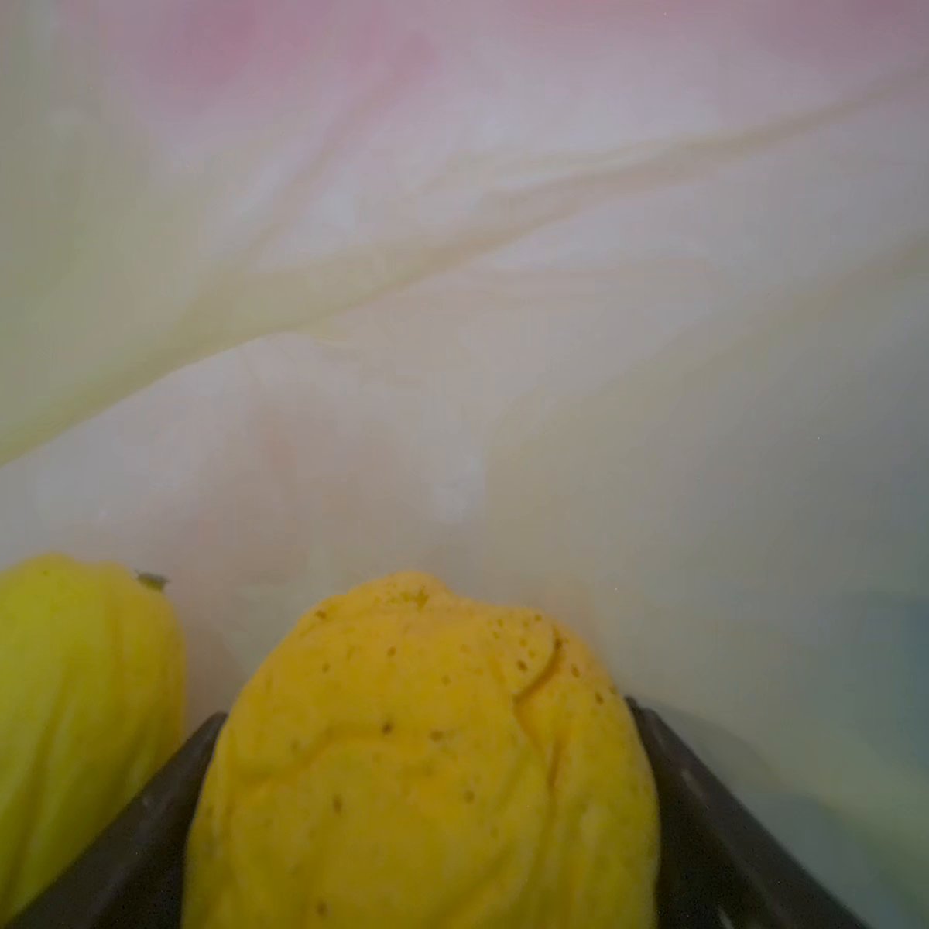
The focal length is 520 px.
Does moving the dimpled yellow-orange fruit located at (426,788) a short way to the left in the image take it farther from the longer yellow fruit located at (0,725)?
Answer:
No.
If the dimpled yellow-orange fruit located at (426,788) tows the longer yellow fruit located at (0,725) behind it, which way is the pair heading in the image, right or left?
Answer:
Right.
